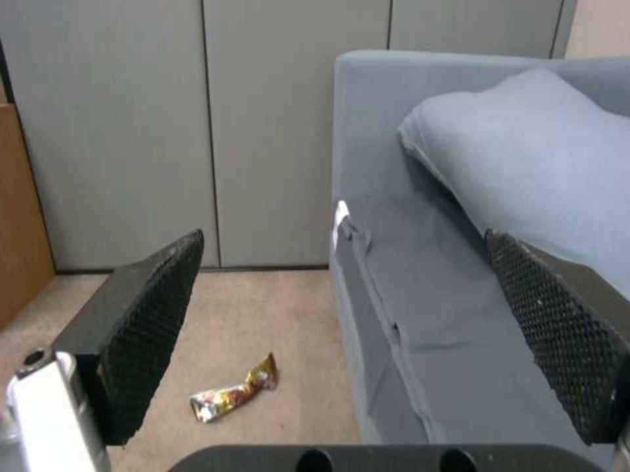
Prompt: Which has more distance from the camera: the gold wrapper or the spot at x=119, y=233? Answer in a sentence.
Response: Between the gold wrapper and the spot at x=119, y=233, the one that lies farther from the camera is the spot at x=119, y=233.

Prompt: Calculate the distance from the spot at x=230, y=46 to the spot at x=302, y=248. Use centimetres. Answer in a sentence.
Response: Measured point to point, the spot at x=230, y=46 and the spot at x=302, y=248 are 60.8 centimetres apart.

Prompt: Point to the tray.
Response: I can't see the tray here.

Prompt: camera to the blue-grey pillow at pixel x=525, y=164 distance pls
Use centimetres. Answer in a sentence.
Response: In this image, the depth of the blue-grey pillow at pixel x=525, y=164 is roughly 50.8 centimetres.

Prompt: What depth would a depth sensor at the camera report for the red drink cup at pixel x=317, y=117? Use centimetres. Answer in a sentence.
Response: I can't spot any red drink cup.

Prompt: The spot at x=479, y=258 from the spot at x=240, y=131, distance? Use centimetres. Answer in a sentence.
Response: The actual distance between the spot at x=479, y=258 and the spot at x=240, y=131 is close to 83.1 centimetres.

